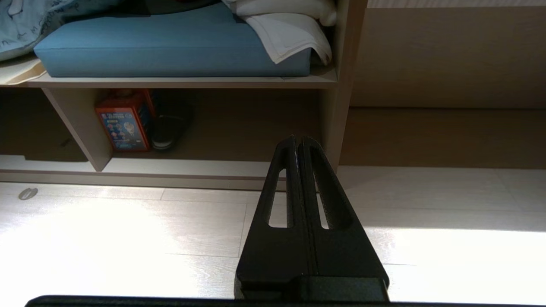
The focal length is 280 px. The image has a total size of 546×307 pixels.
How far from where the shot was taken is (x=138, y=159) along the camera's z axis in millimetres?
1038

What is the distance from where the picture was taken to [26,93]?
4.547 feet

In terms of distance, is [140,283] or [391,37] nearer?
[140,283]

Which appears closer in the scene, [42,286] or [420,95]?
[42,286]

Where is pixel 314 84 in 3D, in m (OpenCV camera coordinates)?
(0.106, -0.176, 0.720)

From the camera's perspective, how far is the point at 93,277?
2.633 feet

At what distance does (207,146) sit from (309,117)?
0.434 m

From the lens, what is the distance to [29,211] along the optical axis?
38.50 inches

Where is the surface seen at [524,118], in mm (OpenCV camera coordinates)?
(1113, -155, 1239)

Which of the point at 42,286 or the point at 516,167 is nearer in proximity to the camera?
the point at 42,286

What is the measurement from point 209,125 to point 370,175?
667 millimetres

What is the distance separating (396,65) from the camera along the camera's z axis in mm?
1200

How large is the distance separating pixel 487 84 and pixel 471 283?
0.895m

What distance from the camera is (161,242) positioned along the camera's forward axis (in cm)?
87.5

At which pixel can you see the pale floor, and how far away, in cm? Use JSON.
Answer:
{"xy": [103, 239], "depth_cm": 89.0}

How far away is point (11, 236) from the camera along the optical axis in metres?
0.911

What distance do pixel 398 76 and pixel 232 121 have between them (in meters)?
0.744

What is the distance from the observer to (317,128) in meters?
1.138
